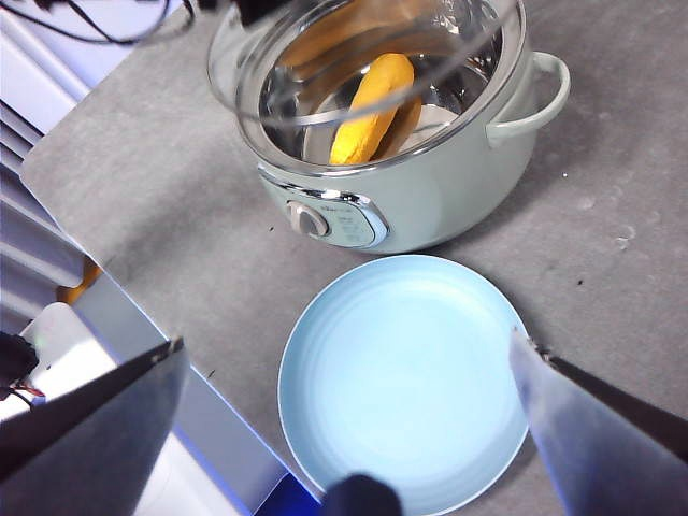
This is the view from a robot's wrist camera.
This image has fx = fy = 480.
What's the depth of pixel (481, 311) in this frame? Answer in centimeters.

approx. 38.6 cm

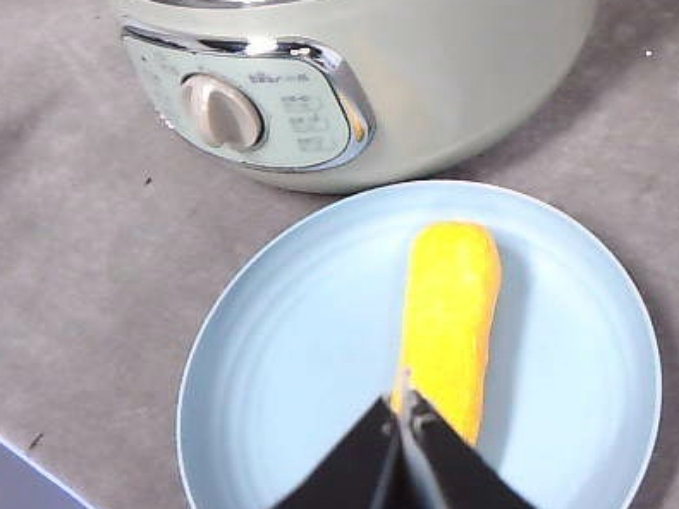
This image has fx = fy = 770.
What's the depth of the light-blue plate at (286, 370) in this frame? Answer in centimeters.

approx. 35.9 cm

